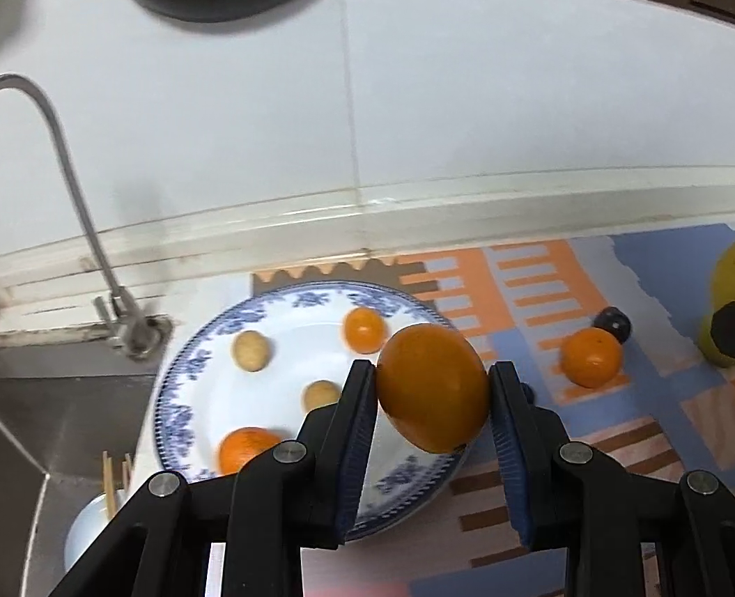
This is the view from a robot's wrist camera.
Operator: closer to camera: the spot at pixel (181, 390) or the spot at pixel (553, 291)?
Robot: spot at pixel (181, 390)
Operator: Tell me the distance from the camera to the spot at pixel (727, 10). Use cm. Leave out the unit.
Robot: 30.2
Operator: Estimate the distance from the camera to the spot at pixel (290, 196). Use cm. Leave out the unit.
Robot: 38.5
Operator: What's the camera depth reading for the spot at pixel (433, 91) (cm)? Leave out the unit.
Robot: 33.0
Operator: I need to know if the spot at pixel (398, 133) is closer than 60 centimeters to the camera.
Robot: yes
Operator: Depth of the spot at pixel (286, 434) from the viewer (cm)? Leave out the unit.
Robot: 25.6
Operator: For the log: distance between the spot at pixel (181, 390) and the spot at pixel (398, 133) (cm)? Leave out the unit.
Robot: 27.2
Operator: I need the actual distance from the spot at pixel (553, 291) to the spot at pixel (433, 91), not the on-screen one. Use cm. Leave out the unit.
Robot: 19.9
